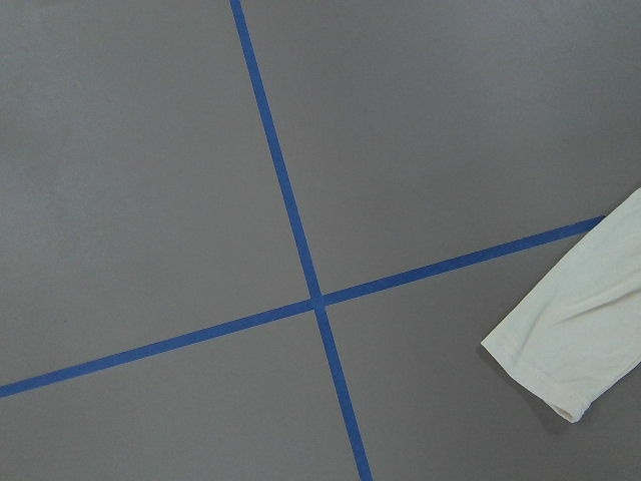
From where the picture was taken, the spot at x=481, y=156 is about 0.428 meters away.
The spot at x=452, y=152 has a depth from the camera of 0.430 meters.
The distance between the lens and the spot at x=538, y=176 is 0.422 meters.
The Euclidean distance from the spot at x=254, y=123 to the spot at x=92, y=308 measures 0.228 meters.
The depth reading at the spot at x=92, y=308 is 0.428 meters.
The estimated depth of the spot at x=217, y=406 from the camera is 0.409 meters.
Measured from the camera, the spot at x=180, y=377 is 0.414 meters away.
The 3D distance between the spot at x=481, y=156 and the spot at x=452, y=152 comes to 0.026 meters.
